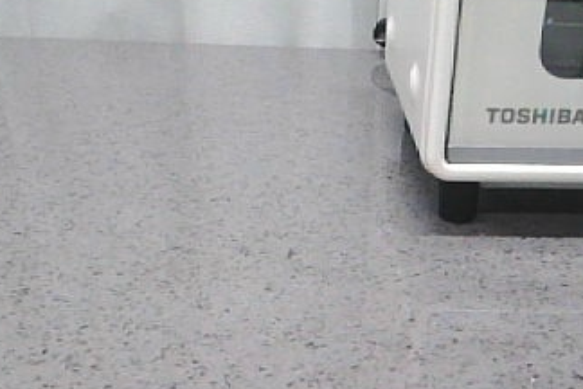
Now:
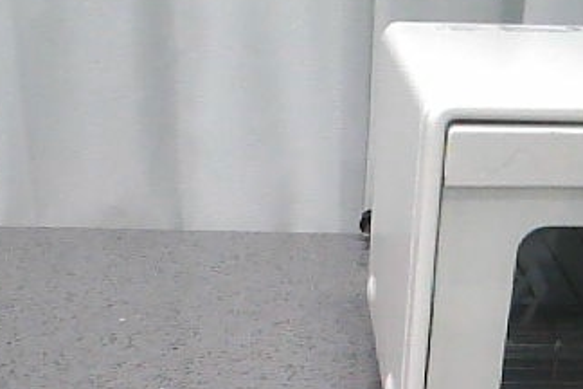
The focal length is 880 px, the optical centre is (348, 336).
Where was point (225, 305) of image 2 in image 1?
[232, 93]
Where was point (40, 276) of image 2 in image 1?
[35, 71]
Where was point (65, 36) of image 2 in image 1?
out of view
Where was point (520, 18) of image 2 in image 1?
out of view
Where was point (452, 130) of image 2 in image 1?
out of view
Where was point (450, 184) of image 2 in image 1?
out of view
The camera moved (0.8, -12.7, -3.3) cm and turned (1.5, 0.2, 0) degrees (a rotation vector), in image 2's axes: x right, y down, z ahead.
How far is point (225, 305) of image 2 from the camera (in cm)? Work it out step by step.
Match in image 1: (232, 93)
Lens distortion: small
Corrected for the turn = (232, 93) rotated by (-1.5, -0.2, 0) degrees = (230, 118)
Shift in y = 118 − 305 = -187 px
Pixels from centre = 118 − 336 = -218 px
Depth = (focal length × move down − pixels from centre × move ahead) / shift = (880 × (-12.7) − (-218) × (-3.3)) / (-187) = (-11176 − 719.4) / (-187) = -11895.4 / (-187) = 63.6 cm
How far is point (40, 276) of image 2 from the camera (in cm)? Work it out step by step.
Match in image 1: (35, 71)
Lens distortion: small
Corrected for the turn = (35, 71) rotated by (-1.5, -0.2, 0) degrees = (34, 96)
Shift in y = 96 − 276 = -180 px
Pixels from centre = 96 − 336 = -240 px
Depth = (focal length × move down − pixels from centre × move ahead) / shift = (880 × (-12.7) − (-240) × (-3.3)) / (-180) = (-11176 − 792) / (-180) = -11968 / (-180) = 66.5 cm
